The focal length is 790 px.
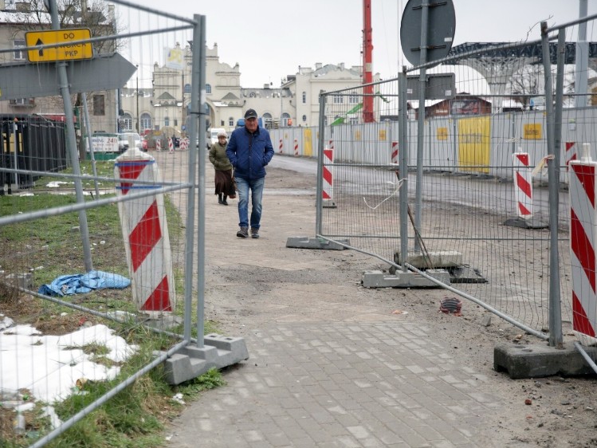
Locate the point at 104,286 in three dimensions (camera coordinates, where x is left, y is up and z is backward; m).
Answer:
(1.73, -0.56, -7.11)

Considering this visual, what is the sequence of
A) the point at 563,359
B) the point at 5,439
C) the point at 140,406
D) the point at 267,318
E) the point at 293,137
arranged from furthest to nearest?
the point at 293,137
the point at 267,318
the point at 563,359
the point at 140,406
the point at 5,439

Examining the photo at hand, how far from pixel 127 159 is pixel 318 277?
3908 millimetres

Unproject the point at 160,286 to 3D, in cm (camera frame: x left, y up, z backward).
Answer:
(103, -47, -594)

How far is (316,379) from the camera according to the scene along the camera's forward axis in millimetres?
5359

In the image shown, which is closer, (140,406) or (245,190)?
(140,406)

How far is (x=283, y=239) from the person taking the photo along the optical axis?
1274 centimetres

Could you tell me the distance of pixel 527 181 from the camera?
13.1 metres

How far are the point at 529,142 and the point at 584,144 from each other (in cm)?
501

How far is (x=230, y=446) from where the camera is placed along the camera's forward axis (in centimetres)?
418

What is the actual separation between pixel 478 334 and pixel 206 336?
237 cm

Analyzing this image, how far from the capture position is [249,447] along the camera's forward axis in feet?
13.7

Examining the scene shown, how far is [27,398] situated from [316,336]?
2704 millimetres

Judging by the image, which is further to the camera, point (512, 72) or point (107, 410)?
point (512, 72)

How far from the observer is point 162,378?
5.00m

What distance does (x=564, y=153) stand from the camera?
12.2m

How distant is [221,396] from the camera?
5.00 m

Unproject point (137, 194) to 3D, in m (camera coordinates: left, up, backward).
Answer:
(0.87, 0.16, -4.28)

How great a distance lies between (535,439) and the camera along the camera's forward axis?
14.3 feet

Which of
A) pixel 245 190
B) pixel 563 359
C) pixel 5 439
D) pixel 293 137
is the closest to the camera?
pixel 5 439

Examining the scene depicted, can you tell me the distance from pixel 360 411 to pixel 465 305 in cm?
336

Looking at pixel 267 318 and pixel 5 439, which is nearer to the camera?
pixel 5 439

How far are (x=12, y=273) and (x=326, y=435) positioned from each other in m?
4.24
